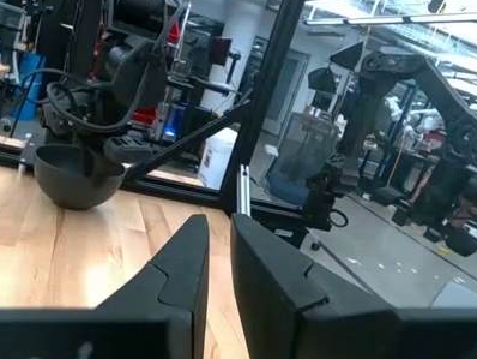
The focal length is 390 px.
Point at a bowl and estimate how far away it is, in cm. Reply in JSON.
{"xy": [78, 192], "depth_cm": 59.2}
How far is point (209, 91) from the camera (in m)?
3.74
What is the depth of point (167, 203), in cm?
78.2
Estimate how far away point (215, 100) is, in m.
3.76
